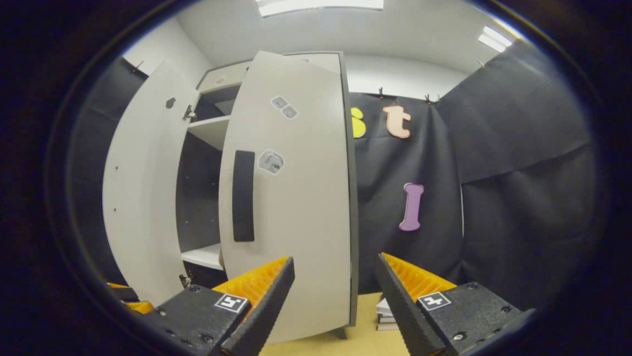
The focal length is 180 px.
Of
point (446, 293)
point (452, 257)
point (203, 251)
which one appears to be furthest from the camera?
point (452, 257)

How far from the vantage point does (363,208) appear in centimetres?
84.3

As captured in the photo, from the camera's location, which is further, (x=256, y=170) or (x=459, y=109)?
(x=459, y=109)

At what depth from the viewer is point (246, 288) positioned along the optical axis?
3.41 inches

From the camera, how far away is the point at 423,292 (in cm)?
6.8

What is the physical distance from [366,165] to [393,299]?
83.7 centimetres

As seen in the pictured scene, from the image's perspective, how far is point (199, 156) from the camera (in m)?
0.525

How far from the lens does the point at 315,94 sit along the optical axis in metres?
0.388

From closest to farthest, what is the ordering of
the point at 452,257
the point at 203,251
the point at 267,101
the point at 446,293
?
1. the point at 446,293
2. the point at 267,101
3. the point at 203,251
4. the point at 452,257

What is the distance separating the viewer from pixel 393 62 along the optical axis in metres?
1.160

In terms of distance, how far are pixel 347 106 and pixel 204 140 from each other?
20.21 inches

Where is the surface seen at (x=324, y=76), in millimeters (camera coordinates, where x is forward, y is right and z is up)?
(411, 17, 319)

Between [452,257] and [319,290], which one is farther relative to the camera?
[452,257]

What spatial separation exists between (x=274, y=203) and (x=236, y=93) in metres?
0.480

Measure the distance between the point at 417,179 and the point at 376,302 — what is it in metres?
0.772

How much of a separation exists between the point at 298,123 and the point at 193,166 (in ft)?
1.344

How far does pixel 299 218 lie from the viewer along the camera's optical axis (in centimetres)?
32.7

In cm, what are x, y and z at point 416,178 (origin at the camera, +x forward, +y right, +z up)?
(84.1, 54.1, 0.0)

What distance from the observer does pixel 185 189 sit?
17.52 inches

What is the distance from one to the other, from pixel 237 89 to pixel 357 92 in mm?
859

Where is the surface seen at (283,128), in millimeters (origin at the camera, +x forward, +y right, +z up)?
(355, -69, 118)

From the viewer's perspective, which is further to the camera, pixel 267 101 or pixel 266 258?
pixel 267 101

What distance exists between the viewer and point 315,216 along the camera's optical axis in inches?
13.05
